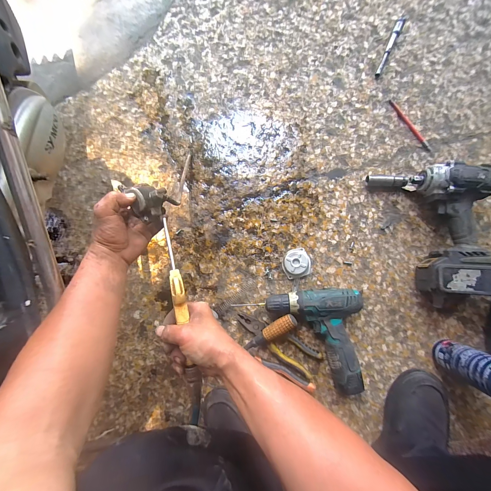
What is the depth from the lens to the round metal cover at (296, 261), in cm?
51.1
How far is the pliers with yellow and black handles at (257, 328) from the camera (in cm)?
49.7
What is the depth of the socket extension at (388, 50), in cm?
52.9
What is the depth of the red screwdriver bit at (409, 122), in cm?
52.1
